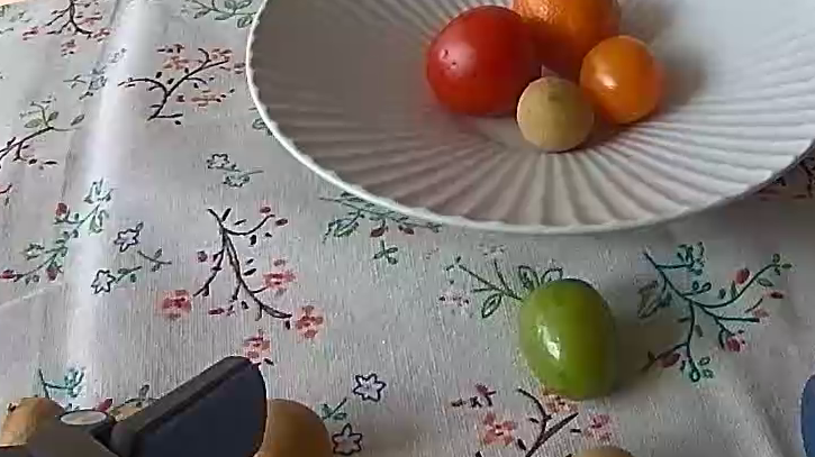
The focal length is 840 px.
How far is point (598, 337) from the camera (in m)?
0.218
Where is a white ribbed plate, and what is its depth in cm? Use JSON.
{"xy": [333, 128], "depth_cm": 25.6}
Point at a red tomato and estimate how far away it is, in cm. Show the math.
Location: (479, 61)
Edges: (427, 82), (536, 46)
Span in pixels = sqrt((536 - 427)**2 + (82 - 46)**2) = 115 px
Actual span ~ 3.9 cm
Depth = focal length * actual span / span in pixels = 840 * 3.9 / 115 = 28.5 cm
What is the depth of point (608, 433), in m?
0.218
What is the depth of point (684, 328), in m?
0.240
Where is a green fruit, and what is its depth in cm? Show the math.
Location: (568, 338)
Edges: (565, 279), (571, 397)
Span in pixels = sqrt((571 - 565)**2 + (397 - 279)**2) = 118 px
Actual span ~ 3.2 cm
Depth = focal length * actual span / span in pixels = 840 * 3.2 / 118 = 22.8 cm
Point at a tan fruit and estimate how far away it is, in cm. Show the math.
Location: (555, 116)
Edges: (539, 78), (567, 150)
Span in pixels = sqrt((567 - 539)**2 + (150 - 78)**2) = 77 px
Actual span ~ 2.5 cm
Depth = focal length * actual span / span in pixels = 840 * 2.5 / 77 = 27.3 cm
